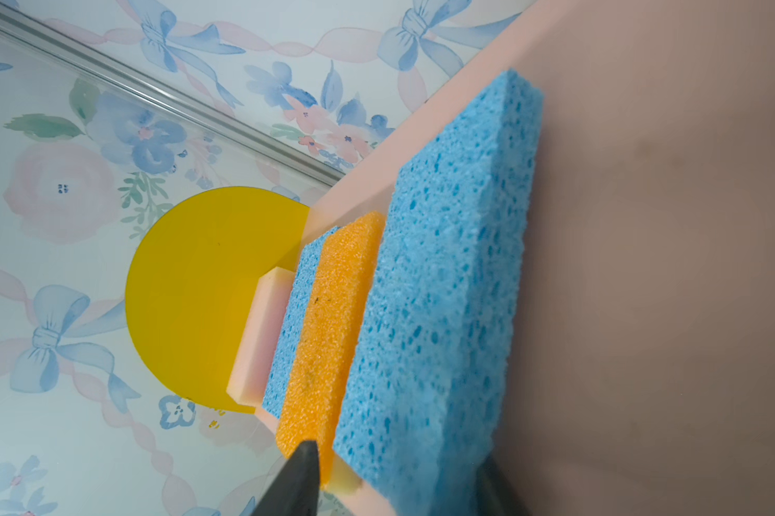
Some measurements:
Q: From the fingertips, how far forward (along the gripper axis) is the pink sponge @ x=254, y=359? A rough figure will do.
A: 147 mm in the pointing direction.
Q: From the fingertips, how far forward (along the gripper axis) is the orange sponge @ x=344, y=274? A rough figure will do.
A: 93 mm in the pointing direction.
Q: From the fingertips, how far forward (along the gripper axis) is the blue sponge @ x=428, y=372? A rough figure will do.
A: 8 mm in the pointing direction.
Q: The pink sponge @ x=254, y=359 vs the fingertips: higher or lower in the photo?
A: The pink sponge @ x=254, y=359 is higher in the photo.
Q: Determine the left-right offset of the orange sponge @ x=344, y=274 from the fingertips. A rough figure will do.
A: My estimate is 21 mm to the left.
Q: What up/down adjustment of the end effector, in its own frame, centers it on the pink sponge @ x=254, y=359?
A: For the arm to point straight at the pink sponge @ x=254, y=359, its up/down shift in the gripper's frame is 98 mm down.
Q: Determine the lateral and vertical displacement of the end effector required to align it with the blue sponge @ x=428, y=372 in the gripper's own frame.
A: Move the gripper 11 mm to the right and 21 mm up.
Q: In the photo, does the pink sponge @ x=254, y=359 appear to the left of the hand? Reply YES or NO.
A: YES
